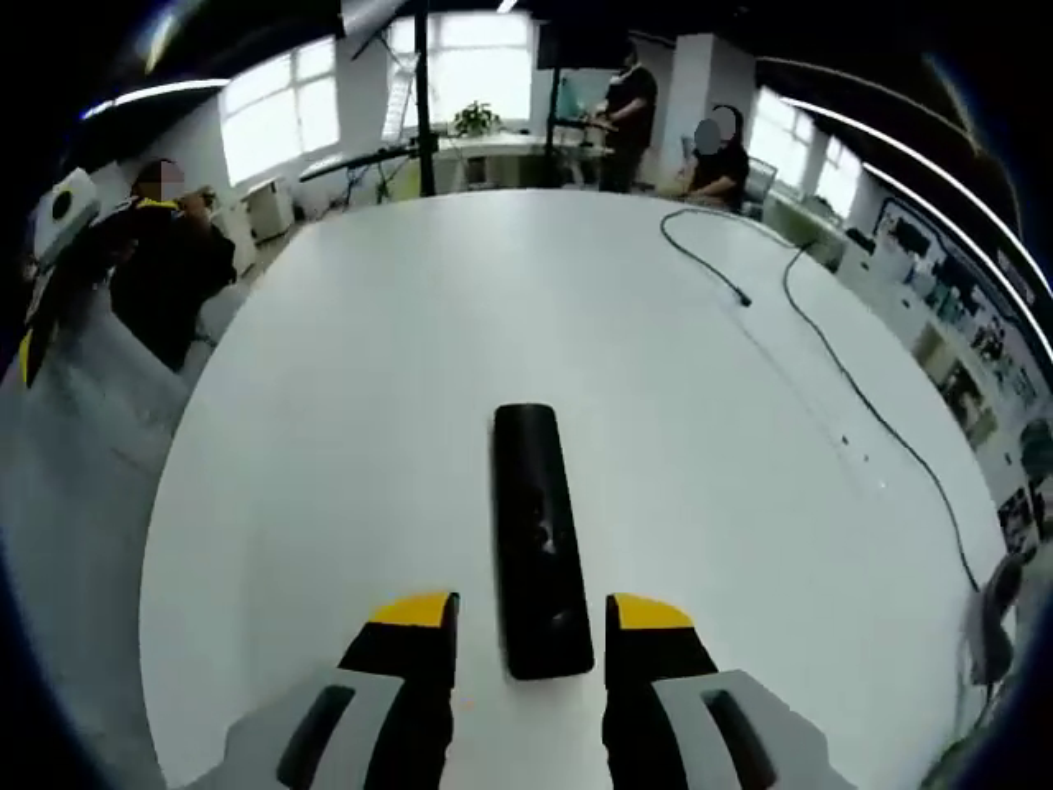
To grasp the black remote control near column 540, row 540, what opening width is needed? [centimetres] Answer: around 3.9 centimetres
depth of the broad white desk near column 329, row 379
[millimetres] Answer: around 247 millimetres
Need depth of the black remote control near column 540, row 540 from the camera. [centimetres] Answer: around 16.3 centimetres
